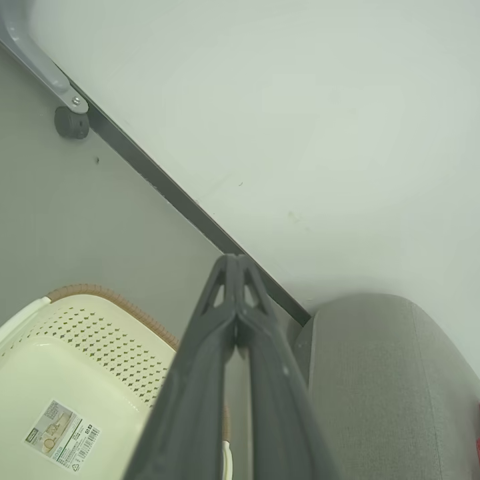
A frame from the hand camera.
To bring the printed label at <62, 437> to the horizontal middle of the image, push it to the right.
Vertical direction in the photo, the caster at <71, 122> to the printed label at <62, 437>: down.
